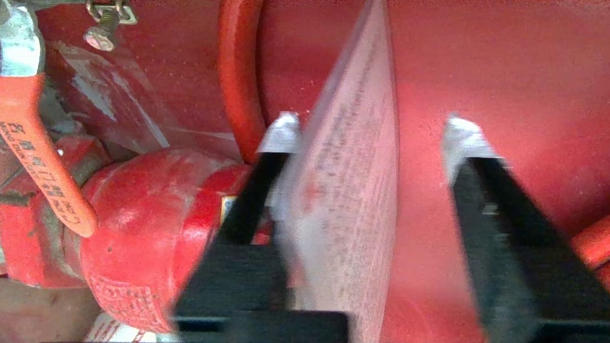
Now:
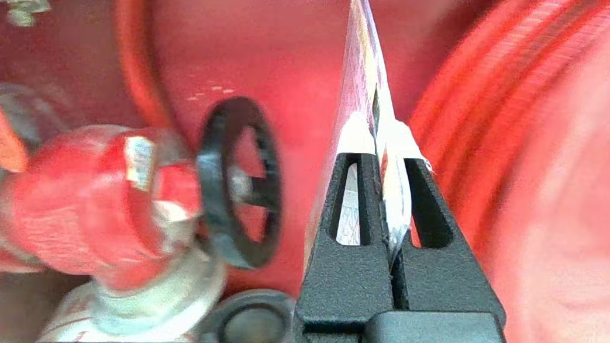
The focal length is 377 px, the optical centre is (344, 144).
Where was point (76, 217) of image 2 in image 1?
[152, 294]
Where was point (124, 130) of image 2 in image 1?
[216, 169]
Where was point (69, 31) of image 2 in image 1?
[155, 4]
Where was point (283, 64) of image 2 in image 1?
[429, 101]
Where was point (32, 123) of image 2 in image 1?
[106, 96]
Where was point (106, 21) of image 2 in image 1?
[204, 1]
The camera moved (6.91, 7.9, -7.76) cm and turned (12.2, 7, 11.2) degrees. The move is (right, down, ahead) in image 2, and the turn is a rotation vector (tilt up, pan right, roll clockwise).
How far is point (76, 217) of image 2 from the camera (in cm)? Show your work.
In image 1: (152, 294)
Lens distortion: small
Corrected for the turn = (152, 294) rotated by (-12.2, -7, -11.2) degrees = (108, 463)
Disparity in y = 463 − 217 = 246 px
Pixels from centre = 463 − 144 = 319 px
Depth = (focal length × move down − pixels from centre × move ahead) ÷ disparity = (377 × 7.9 − 319 × (-7.76)) ÷ 246 = (2978.3 − (-2475.44)) ÷ 246 = 5453.74 ÷ 246 = 22.2 cm
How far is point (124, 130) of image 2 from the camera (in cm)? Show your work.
In image 1: (216, 169)
Lens distortion: small
Corrected for the turn = (216, 169) rotated by (-12.2, -7, -11.2) degrees = (171, 287)
Disparity in y = 287 − 130 = 157 px
Pixels from centre = 287 − 144 = 143 px
Depth = (focal length × move down − pixels from centre × move ahead) ÷ disparity = (377 × 7.9 − 143 × (-7.76)) ÷ 157 = (2978.3 − (-1109.68)) ÷ 157 = 4087.98 ÷ 157 = 26.0 cm
